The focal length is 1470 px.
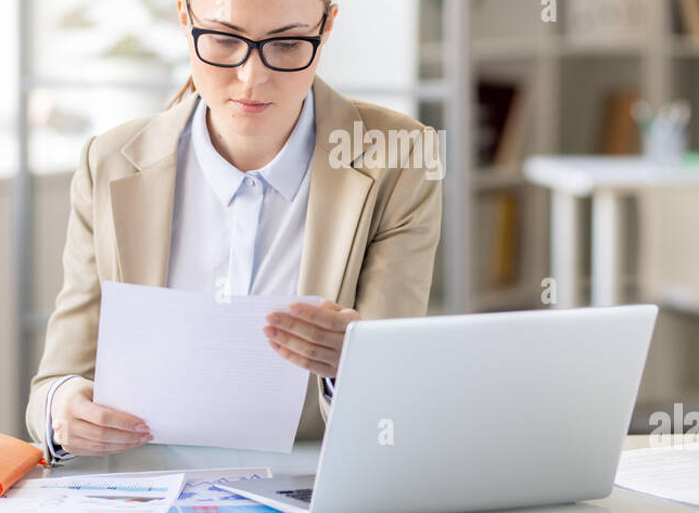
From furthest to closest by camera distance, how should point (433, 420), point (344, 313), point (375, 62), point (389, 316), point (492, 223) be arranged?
point (492, 223) > point (375, 62) > point (389, 316) > point (344, 313) > point (433, 420)

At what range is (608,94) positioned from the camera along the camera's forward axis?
511cm

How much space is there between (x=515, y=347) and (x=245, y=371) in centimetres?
45

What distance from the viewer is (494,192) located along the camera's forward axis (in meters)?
4.93

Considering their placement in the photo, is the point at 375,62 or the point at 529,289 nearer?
the point at 375,62

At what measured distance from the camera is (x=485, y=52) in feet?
15.3

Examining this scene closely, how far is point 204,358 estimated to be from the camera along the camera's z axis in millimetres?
1628

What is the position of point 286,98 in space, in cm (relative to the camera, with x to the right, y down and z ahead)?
(-8, -21, 193)

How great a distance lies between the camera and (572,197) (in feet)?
14.0

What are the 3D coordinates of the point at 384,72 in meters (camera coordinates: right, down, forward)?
(0.08, -0.42, 3.29)

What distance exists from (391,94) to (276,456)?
5.36 ft

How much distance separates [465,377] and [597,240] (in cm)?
290

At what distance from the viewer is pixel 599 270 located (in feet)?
13.6

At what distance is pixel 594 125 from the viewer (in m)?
5.18

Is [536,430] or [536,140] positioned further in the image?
[536,140]

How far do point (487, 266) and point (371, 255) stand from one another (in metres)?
3.00

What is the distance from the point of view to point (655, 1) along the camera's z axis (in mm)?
4961

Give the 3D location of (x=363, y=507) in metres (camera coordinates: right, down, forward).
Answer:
(0.01, 0.23, 1.36)

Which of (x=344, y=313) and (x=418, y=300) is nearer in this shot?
(x=344, y=313)

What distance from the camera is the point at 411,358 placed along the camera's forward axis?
125 centimetres

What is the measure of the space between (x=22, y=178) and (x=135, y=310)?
76.3 inches

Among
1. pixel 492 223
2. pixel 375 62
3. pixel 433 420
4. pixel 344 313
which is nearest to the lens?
pixel 433 420

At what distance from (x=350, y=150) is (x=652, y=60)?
325cm
